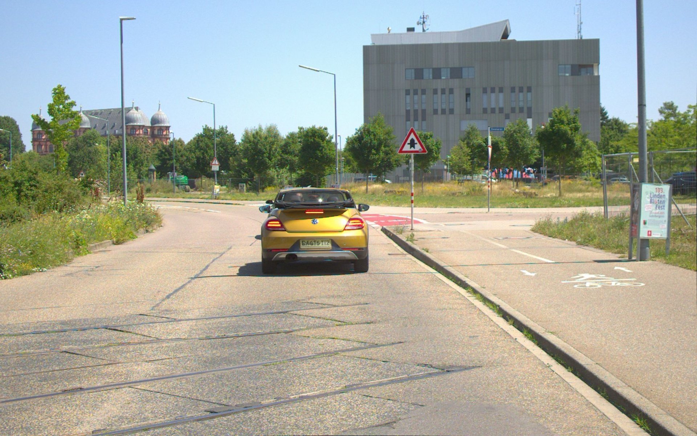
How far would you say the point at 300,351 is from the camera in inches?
449

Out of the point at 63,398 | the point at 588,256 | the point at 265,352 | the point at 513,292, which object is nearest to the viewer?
the point at 63,398

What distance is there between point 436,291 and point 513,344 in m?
5.35

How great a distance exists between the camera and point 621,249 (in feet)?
76.4

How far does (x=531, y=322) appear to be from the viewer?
1274cm

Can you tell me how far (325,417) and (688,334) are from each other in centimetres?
471

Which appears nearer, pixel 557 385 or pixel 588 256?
pixel 557 385

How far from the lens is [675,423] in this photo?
7.45 meters

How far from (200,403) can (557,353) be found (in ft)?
11.5

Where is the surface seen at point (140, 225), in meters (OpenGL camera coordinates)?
(-5.91, -0.33, -35.75)

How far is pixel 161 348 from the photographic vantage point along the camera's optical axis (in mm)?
11695

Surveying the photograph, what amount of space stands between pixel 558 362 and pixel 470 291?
636cm

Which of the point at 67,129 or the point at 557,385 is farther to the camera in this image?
the point at 67,129

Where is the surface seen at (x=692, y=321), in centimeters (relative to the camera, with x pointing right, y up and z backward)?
(346, -106, -1242)

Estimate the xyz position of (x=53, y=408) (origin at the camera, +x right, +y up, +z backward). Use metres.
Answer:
(-2.02, -1.34, -8.58)

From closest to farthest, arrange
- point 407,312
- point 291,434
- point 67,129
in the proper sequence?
point 291,434 < point 407,312 < point 67,129

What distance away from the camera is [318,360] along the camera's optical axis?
35.4 ft

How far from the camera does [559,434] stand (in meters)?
7.57

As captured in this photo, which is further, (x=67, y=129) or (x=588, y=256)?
(x=67, y=129)

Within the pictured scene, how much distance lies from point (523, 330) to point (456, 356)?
1991 millimetres

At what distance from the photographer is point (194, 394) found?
363 inches

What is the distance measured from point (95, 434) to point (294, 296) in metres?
9.20

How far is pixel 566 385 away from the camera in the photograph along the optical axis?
30.4 feet
